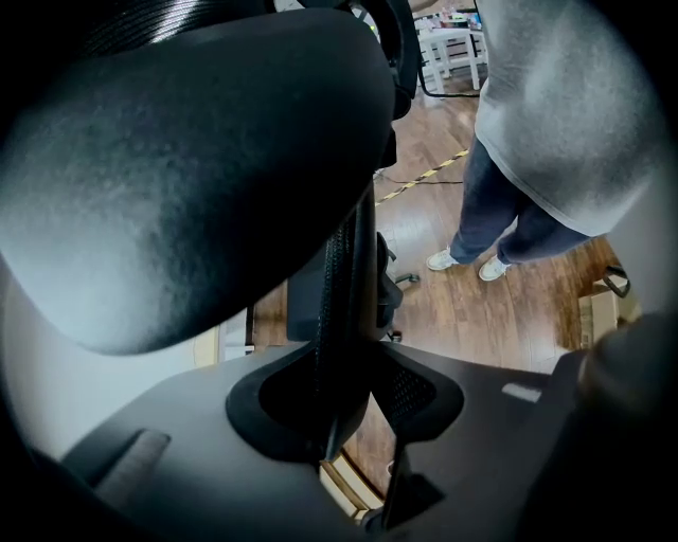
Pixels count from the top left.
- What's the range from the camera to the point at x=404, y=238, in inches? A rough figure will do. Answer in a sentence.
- Seen from the camera, the point at x=404, y=238 lies at a depth of 38 in.
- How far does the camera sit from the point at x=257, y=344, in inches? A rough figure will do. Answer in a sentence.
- The estimated depth of the point at x=257, y=344 from the camera is 58 in.
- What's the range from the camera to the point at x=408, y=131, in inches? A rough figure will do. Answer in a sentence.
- The range from the camera to the point at x=408, y=131 is 47 in.
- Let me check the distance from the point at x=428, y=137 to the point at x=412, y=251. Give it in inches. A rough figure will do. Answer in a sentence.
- The straight-line distance between the point at x=428, y=137 and the point at x=412, y=251 is 43 in.
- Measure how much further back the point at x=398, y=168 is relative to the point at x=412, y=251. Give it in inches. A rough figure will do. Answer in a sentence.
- The depth gap between the point at x=412, y=251 and the farther point at x=398, y=168 is 9 in.
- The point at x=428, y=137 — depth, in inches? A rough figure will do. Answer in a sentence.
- The camera sees the point at x=428, y=137 at a depth of 42 in.
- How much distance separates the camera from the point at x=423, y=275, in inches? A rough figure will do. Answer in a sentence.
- The camera depth at the point at x=423, y=275 is 34 in.
